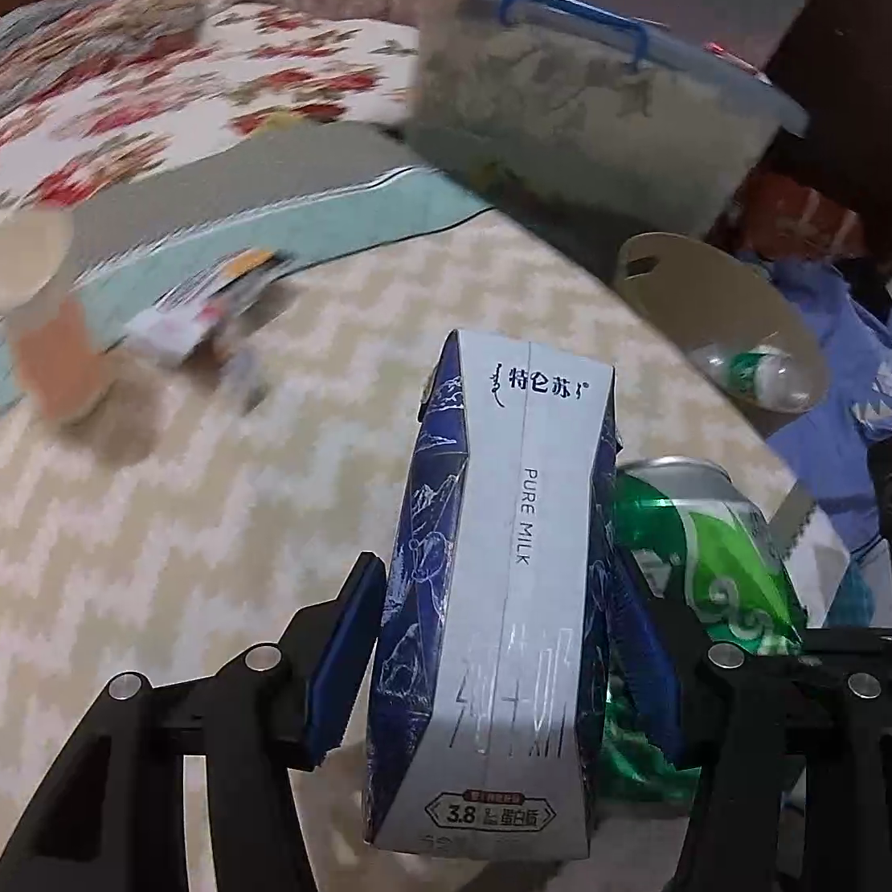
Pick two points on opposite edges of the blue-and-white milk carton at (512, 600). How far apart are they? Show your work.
Physical size ≈ 4.4 cm
Endpoints: (387, 585), (603, 612)
Size in pixels = √((603 − 387)² + (612 − 585)²) = 218 px
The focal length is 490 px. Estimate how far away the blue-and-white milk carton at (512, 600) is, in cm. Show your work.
Depth = focal length × physical size / size in pixels = 490 × 4.4 / 218 = 9.9 cm
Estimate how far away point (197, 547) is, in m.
0.15
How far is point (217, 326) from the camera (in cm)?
18.2
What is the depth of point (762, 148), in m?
0.38
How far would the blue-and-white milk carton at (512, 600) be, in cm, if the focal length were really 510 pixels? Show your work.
Depth = focal length × physical size / size in pixels = 510 × 4.4 / 218 = 10.3 cm
